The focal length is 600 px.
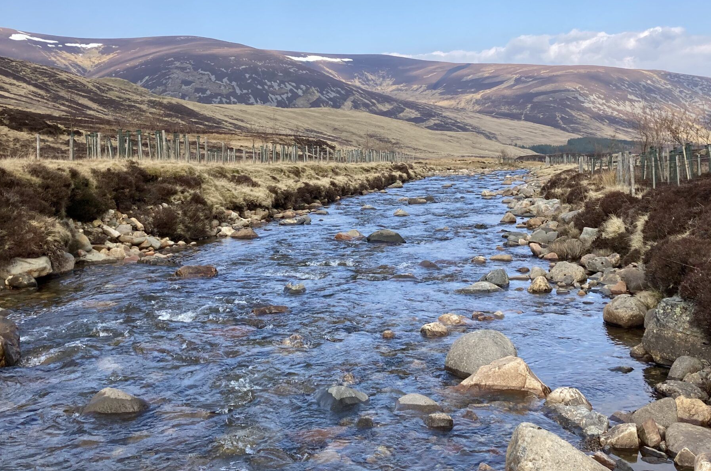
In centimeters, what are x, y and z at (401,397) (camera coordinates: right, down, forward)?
(80, 274, 1036)

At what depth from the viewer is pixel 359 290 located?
18.7 meters

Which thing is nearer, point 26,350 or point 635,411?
point 635,411

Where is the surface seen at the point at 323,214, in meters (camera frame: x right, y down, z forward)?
(-2.01, -1.42, 39.52)

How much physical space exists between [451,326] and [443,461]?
644 cm

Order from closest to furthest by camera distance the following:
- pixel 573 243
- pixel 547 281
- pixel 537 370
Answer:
pixel 537 370 → pixel 547 281 → pixel 573 243

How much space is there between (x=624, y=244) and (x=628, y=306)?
6.30m

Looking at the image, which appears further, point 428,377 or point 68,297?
point 68,297

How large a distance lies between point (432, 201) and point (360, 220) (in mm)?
14796

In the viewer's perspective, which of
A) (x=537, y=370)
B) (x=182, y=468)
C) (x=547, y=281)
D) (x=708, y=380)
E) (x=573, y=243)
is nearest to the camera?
(x=182, y=468)

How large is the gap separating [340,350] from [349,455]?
4.65 m

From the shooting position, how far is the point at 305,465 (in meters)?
8.30

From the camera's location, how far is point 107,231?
25.3m

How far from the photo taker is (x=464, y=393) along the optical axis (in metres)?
10.6

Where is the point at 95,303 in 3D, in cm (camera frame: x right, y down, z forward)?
(-687, 179, 1665)

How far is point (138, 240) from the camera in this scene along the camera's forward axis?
2559 cm

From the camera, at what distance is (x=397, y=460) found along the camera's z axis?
27.4ft

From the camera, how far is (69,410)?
10.2 meters

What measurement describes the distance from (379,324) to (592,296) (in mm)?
6611

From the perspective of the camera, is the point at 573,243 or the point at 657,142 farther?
the point at 657,142

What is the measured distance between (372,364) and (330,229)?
20295mm

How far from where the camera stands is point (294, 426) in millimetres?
9464

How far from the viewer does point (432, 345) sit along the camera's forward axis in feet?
43.5
